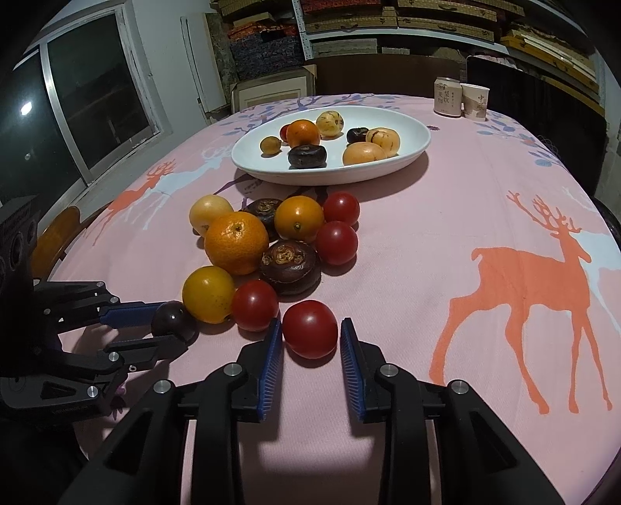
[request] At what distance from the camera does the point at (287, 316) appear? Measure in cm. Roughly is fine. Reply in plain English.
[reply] About 12 centimetres.
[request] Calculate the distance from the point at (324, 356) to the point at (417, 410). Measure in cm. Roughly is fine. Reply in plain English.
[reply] Around 7 centimetres.
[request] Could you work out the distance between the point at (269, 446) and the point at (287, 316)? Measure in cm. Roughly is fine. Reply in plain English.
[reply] Estimated: 7 centimetres.
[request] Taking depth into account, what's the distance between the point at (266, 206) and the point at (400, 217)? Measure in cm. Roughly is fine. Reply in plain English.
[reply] My estimate is 11 centimetres.
